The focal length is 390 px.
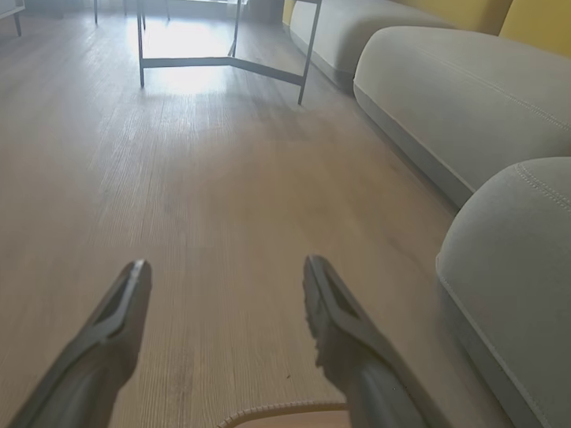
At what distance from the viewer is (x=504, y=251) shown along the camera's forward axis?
582 millimetres

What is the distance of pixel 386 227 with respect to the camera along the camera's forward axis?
1.011m

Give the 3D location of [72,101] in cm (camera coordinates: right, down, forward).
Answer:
(-81.8, -43.8, 139.7)

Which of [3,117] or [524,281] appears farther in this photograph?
[3,117]

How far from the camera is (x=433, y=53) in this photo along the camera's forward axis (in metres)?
1.215

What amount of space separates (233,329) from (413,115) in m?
0.905

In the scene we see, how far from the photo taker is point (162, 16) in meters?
2.902

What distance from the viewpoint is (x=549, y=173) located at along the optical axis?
576mm

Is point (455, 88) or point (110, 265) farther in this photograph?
point (455, 88)

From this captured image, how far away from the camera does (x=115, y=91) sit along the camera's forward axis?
153.2 cm

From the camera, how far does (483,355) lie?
61.6 centimetres

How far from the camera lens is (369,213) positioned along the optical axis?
1.055m

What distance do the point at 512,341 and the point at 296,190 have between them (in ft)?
2.124

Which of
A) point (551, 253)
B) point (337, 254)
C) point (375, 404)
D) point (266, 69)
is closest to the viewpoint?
point (375, 404)

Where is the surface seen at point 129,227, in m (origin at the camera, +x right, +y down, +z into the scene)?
(-0.361, 0.030, 0.856)

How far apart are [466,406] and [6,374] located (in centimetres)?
70.9

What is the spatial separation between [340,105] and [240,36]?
1.311m

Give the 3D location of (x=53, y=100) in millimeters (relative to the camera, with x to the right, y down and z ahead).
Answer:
(-887, -438, 1375)

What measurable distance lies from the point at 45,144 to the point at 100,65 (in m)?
0.870

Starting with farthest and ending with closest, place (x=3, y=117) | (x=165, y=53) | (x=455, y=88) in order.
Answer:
1. (x=165, y=53)
2. (x=3, y=117)
3. (x=455, y=88)

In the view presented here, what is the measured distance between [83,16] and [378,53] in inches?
89.44

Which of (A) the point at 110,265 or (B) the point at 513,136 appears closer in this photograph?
(A) the point at 110,265

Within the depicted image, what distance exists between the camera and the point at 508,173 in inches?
23.92
